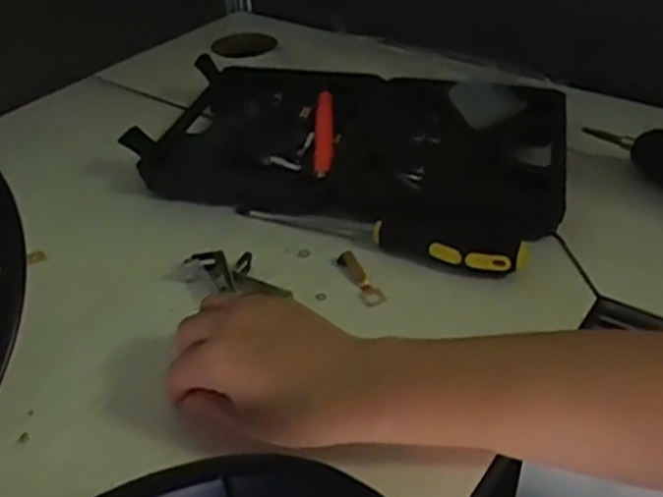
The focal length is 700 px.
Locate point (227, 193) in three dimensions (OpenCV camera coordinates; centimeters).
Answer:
(-8.6, -4.5, 57.6)

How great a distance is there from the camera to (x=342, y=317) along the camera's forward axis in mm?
465

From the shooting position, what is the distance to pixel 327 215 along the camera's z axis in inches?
21.08

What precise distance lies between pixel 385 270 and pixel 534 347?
161 mm

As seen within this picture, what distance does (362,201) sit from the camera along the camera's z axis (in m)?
0.540

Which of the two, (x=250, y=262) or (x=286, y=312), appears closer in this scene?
(x=286, y=312)

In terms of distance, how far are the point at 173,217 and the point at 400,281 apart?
0.631 feet

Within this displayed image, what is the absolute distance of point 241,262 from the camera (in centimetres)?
48.6

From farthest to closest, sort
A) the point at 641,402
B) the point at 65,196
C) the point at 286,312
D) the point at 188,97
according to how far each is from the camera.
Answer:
the point at 188,97, the point at 65,196, the point at 286,312, the point at 641,402

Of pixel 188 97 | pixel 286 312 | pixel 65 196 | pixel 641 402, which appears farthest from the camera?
pixel 188 97

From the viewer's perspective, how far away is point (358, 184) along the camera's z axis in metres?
0.558

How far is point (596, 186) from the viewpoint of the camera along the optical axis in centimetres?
55.7

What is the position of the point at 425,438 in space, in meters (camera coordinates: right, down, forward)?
(0.046, 0.092, 0.338)

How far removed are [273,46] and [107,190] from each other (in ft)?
1.102

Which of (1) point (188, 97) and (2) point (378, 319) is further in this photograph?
(1) point (188, 97)

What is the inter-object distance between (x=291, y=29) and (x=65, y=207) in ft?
1.252

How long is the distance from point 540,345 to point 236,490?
0.164 meters

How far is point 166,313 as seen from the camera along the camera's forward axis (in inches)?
18.34

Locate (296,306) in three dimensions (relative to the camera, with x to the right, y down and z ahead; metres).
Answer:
(-0.019, 0.031, 0.374)

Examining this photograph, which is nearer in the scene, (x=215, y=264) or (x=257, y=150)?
(x=215, y=264)

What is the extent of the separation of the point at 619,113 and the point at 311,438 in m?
0.528

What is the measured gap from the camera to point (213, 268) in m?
0.491

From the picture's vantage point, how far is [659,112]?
2.173 feet
